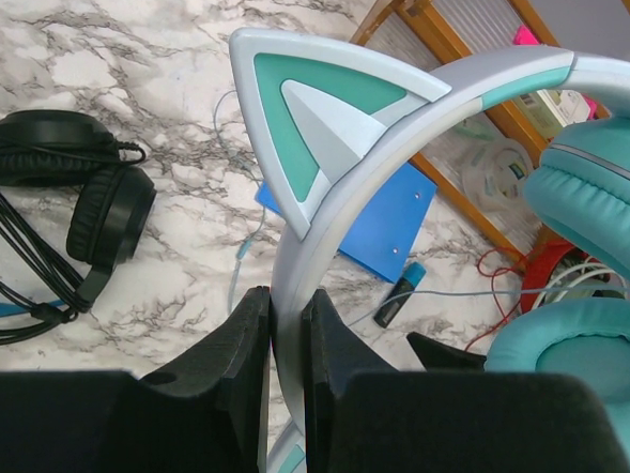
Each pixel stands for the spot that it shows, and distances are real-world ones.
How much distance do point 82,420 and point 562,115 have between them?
0.578 metres

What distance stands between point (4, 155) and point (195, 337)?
255mm

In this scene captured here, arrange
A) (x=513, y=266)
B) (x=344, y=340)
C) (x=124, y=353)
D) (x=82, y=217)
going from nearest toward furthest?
(x=344, y=340) → (x=82, y=217) → (x=124, y=353) → (x=513, y=266)

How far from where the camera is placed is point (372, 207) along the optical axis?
0.572 m

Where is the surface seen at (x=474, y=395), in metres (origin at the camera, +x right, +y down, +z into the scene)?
(0.013, 0.013, 0.033)

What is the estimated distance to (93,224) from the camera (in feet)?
1.110

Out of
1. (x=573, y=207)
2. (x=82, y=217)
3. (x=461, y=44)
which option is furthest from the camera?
(x=461, y=44)

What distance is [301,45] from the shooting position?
0.325ft

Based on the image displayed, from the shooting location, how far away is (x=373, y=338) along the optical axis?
23.03 inches

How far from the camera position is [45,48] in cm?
41.1

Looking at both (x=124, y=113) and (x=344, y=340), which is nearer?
(x=344, y=340)

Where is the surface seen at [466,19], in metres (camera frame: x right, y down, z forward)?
(0.174, -0.248, 0.482)

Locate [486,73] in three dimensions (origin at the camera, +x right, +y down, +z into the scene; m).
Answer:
(0.042, -0.040, 0.103)

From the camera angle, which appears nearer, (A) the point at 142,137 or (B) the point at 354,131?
(B) the point at 354,131

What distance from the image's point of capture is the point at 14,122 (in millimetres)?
322

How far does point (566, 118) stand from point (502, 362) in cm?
43.0

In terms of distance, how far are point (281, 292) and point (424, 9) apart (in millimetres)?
418

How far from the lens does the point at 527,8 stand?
1.704ft

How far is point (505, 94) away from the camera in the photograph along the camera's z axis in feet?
0.337

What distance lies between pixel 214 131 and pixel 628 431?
1.490ft

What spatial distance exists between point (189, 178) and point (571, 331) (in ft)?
1.323

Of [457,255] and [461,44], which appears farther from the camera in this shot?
[457,255]

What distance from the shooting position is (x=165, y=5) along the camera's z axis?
46.8 centimetres
